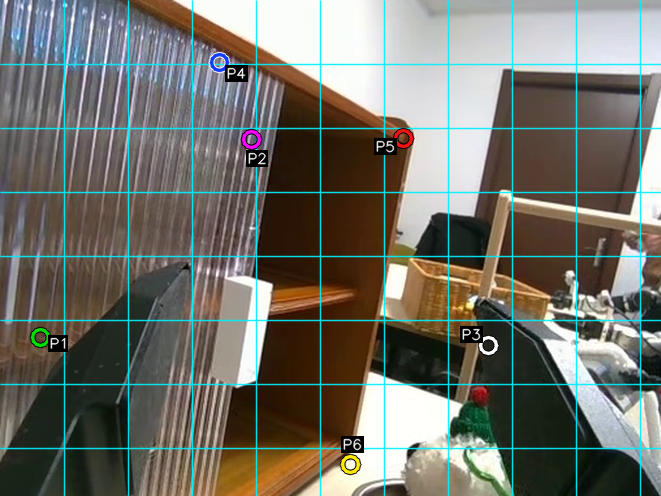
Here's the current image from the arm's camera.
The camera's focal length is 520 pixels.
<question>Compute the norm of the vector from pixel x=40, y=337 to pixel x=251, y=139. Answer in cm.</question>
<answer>about 15.3 cm</answer>
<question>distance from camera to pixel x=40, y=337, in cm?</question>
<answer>about 20.3 cm</answer>
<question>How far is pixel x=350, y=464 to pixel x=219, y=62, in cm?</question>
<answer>about 40.3 cm</answer>
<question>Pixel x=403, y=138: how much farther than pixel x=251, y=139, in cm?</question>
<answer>about 17.9 cm</answer>
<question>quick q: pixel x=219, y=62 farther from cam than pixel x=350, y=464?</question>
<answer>nope</answer>
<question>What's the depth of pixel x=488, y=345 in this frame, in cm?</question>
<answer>about 10.9 cm</answer>
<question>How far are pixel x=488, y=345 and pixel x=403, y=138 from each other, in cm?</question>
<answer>about 38.4 cm</answer>
